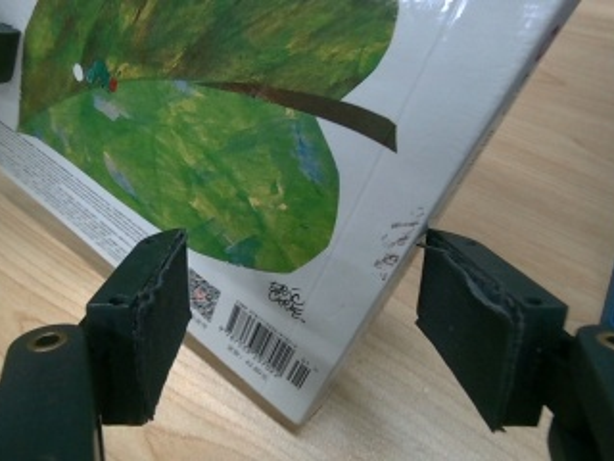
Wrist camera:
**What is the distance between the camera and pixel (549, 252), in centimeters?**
18.7 cm, roughly.

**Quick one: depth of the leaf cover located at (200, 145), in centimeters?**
It's about 10.0 cm away.

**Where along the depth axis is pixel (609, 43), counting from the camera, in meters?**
Close to 0.292 m.

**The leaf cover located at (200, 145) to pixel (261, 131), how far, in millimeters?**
roughly 18 mm

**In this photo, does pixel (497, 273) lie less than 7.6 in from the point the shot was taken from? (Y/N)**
Y

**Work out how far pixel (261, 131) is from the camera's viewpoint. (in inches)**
Its depth is about 3.6 in.

